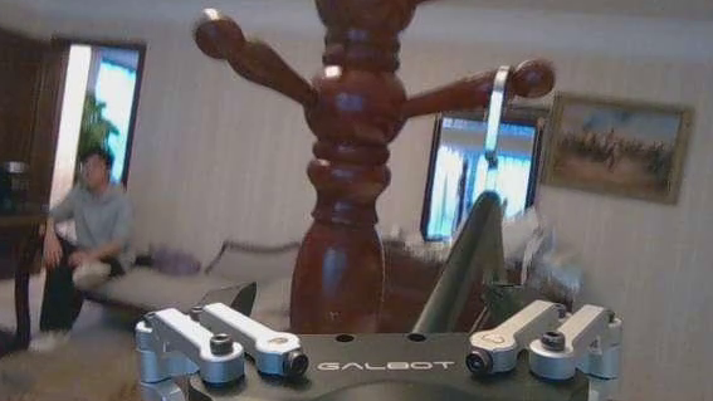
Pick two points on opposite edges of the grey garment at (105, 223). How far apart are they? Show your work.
Physical size ≈ 40.8 cm
Opposite edges: (81, 247), (129, 200)
Size in the image = √((129 - 81)² + (247 - 200)²) = 67 px
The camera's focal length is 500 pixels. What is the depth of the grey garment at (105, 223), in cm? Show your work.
Distance = focal length · physical size / size in the image = 500 · 40.8 / 67 = 304.5 cm
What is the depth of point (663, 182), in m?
3.071
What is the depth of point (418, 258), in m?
2.912
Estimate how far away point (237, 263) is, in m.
3.607
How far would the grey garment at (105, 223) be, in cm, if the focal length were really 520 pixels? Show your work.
Distance = focal length · physical size / size in the image = 520 · 40.8 / 67 = 316.7 cm
